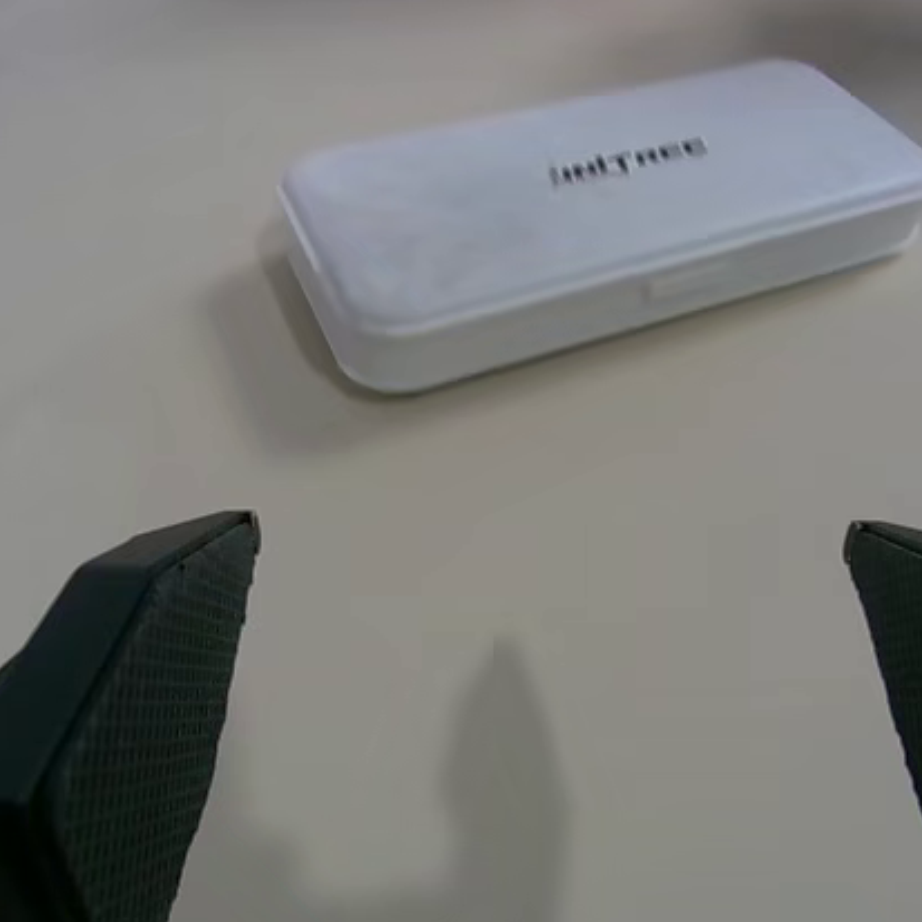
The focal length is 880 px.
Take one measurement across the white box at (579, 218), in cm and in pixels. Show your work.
Real span ≈ 17.4 cm
Edge pixels: (301, 288), (906, 137)
Apparent span = √((906 − 301)² + (288 − 137)²) = 624 px
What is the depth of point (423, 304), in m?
0.20
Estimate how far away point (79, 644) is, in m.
0.07
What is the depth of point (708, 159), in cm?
23.6
